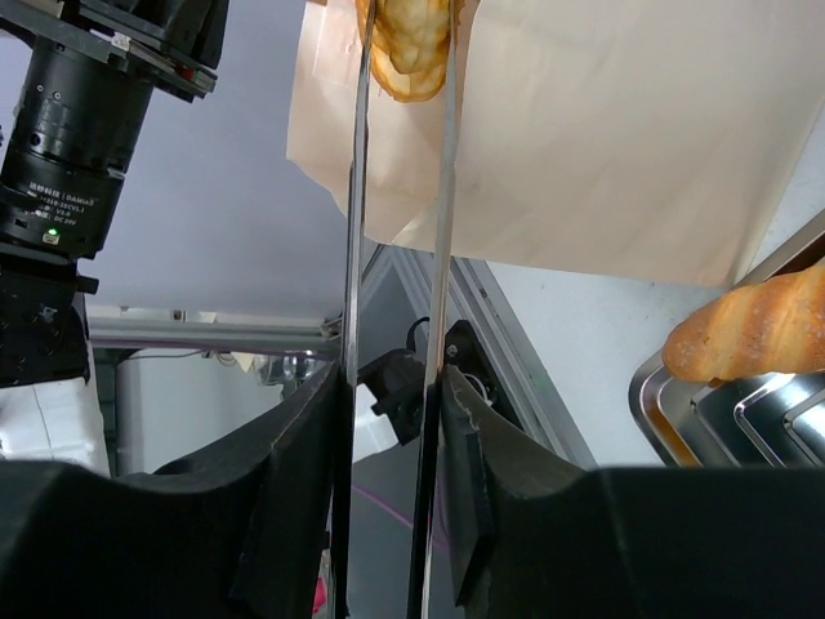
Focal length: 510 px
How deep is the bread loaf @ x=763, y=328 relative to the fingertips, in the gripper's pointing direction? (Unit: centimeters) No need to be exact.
11
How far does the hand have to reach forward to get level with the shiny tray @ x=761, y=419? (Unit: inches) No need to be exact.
3
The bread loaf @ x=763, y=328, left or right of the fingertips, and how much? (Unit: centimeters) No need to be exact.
23 right
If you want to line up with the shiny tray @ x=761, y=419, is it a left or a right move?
right
